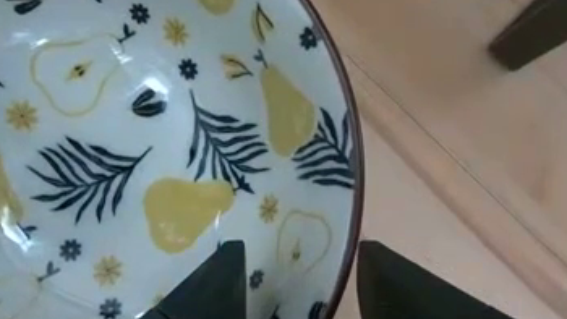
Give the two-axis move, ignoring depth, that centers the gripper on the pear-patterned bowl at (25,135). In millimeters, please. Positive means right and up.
[-68, 17]

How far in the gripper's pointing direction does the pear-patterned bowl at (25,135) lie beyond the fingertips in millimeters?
31

